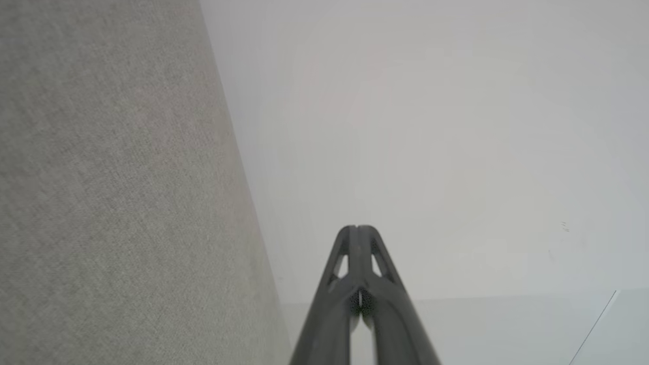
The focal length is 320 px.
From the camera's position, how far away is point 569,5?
0.416 metres

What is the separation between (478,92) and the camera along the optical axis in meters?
0.511

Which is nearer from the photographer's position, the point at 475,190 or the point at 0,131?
the point at 0,131

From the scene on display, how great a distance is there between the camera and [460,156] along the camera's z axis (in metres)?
0.580

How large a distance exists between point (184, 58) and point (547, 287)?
87.2 centimetres

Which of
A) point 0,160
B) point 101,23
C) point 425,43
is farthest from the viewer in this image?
point 425,43

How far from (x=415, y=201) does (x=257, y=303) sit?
0.369 meters

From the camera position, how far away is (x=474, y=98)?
1.697 feet

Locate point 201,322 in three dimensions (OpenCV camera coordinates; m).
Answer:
(-0.107, 0.122, 0.287)

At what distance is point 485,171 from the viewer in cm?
58.8

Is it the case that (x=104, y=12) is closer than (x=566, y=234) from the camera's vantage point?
Yes

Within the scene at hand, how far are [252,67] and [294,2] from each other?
0.405ft

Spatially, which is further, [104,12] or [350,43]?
[350,43]

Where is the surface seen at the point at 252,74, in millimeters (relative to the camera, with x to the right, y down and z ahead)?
(-119, -181, 551)

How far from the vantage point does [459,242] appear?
69.3cm

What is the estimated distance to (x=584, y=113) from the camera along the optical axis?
0.499m

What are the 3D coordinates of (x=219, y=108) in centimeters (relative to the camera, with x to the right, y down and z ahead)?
(-11.7, -8.4, 37.4)

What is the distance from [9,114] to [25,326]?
93 millimetres

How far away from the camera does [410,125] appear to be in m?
0.561

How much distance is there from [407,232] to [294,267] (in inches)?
11.41

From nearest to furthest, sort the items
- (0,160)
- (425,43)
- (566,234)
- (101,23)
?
(0,160), (101,23), (425,43), (566,234)

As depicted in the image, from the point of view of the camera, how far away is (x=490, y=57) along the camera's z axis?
18.78 inches

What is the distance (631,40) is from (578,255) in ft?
1.516
